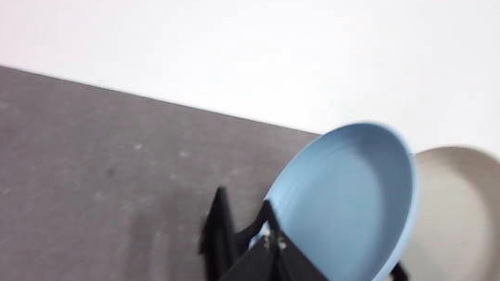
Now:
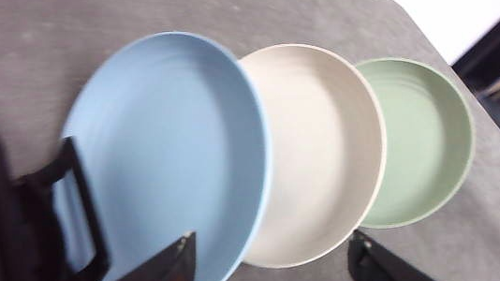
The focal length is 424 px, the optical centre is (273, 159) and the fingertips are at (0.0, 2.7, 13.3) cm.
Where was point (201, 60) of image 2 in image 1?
[367, 144]
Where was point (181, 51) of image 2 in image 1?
[351, 140]
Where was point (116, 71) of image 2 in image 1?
[301, 161]
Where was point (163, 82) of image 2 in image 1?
[336, 165]
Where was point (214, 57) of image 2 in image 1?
[380, 139]
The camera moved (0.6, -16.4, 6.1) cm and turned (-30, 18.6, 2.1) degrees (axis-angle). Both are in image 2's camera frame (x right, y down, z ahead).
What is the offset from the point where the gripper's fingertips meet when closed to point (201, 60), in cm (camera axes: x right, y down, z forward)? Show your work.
Match in image 1: (367, 144)
Lens distortion: small
With the camera's turn undone = (367, 144) rotated by (30, -18.6, -2.1) degrees = (223, -107)
Shift in y = -107 − 60 = -167 px
Pixels from centre = -107 − 159 = -266 px
Depth = (focal length × move down − pixels from centre × move ahead) ÷ shift = (424 × (-16.4) − (-266) × 6.1) ÷ (-167) = (-6953.6 − (-1622.6)) ÷ (-167) = -5331 ÷ (-167) = 31.9 cm
Right of the camera = (x − centre x) × depth ÷ focal length = (201 − 273) × 31.9 ÷ 424 = -5.4 cm
Down from the camera = (y − centre y) × depth ÷ focal length = (60 − 159) × 31.9 ÷ 424 = -7.4 cm
Offset = (right, down, depth) − fingertips = (-5.4, -7.4, 31.9) − (0.0, 2.7, 13.3) = (-5.4, -10.1, 18.6) cm
Would the fingertips close on that exact spot? no
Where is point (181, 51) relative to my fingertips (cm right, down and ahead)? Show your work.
Match in image 1: (351, 140)
Lens distortion: small
With the camera's turn undone = (351, 140) rotated by (30, -18.6, -2.1) degrees = (204, -114)
Shift in y = -114 − 51 = -165 px
Pixels from centre = -114 − 159 = -273 px
Depth = (focal length × move down − pixels from centre × move ahead) ÷ shift = (424 × (-16.4) − (-273) × 6.1) ÷ (-165) = (-6953.6 − (-1665.3)) ÷ (-165) = -5288.3 ÷ (-165) = 32.1 cm
Right of the camera = (x − centre x) × depth ÷ focal length = (181 − 273) × 32.1 ÷ 424 = -7.0 cm
Down from the camera = (y − centre y) × depth ÷ focal length = (51 − 159) × 32.1 ÷ 424 = -8.2 cm
Offset = (right, down, depth) − fingertips = (-7.0, -8.2, 32.1) − (0.0, 2.7, 13.3) = (-7.0, -10.9, 18.8) cm
Would the fingertips close on that exact spot? no
